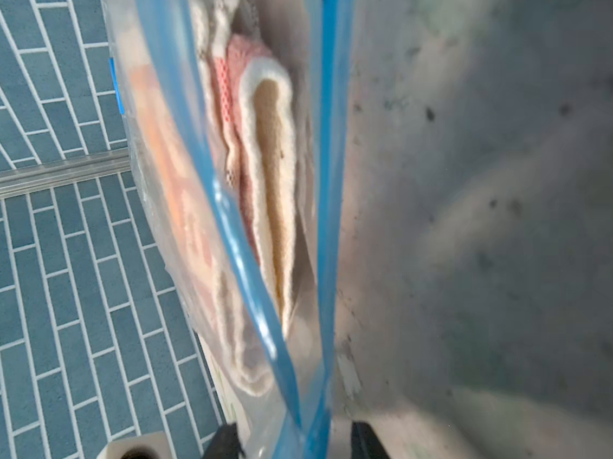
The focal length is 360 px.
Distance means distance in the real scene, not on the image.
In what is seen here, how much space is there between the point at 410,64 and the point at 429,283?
0.044 meters

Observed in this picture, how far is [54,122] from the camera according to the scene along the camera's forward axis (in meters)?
0.597

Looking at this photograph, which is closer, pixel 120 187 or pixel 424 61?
pixel 424 61

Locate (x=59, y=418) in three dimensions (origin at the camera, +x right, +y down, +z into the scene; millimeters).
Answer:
(-382, 272, 540)

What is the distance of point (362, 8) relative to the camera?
0.259ft

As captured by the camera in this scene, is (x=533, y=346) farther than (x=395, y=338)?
No

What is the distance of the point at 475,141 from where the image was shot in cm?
6.5

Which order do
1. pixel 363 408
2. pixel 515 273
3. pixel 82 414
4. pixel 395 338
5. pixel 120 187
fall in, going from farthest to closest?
pixel 120 187 → pixel 82 414 → pixel 363 408 → pixel 395 338 → pixel 515 273

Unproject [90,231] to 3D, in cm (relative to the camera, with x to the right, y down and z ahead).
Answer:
(-40.8, 0.4, 66.3)

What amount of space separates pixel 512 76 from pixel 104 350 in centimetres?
68.9

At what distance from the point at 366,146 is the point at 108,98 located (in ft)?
2.162

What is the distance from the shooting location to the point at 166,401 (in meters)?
0.594

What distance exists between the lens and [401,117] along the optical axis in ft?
0.257

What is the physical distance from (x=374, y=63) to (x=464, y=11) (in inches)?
0.88

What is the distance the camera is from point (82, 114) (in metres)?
0.612

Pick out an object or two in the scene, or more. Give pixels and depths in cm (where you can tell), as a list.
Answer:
- table [577, 172]: 5.3 cm
- smooth blue plastic zip strip [326, 172]

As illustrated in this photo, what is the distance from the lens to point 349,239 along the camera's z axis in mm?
109

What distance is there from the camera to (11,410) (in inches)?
20.70
